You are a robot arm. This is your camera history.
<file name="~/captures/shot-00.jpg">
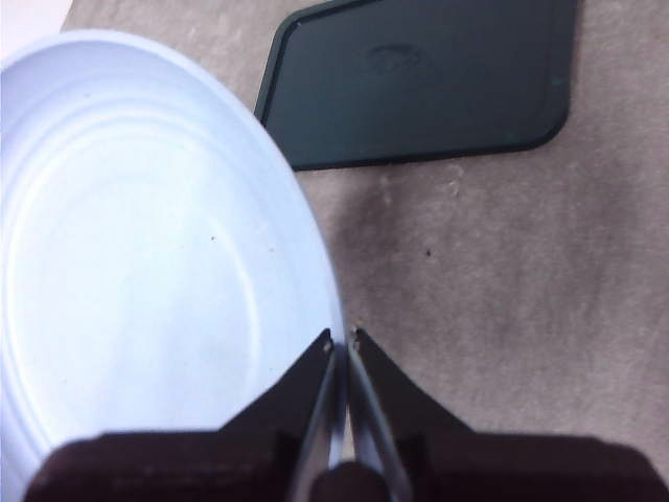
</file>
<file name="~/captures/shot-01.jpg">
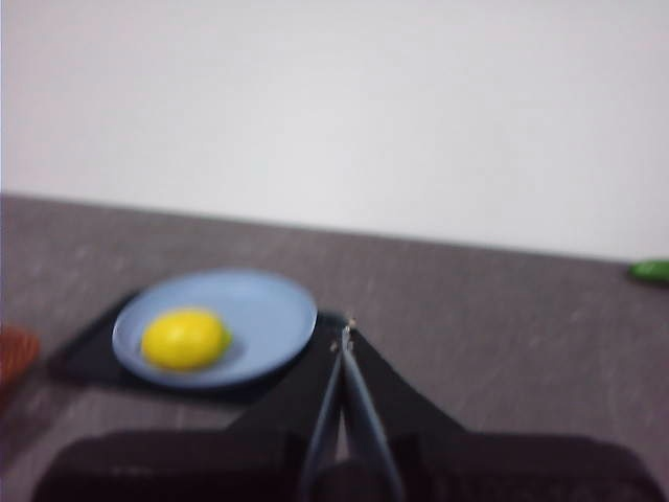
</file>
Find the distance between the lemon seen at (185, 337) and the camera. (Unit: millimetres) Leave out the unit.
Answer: 416
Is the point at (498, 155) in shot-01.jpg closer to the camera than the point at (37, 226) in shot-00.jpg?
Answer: no
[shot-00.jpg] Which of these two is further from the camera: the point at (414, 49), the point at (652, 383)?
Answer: point at (414, 49)
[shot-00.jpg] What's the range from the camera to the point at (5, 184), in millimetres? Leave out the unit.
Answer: 187
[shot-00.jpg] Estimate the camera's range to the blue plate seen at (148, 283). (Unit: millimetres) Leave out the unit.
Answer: 181
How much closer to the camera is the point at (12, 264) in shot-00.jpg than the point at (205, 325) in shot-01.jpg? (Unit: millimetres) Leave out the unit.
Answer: 232
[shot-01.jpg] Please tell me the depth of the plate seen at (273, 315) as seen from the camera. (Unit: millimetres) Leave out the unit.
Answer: 528
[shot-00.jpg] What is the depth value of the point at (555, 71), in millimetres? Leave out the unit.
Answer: 292
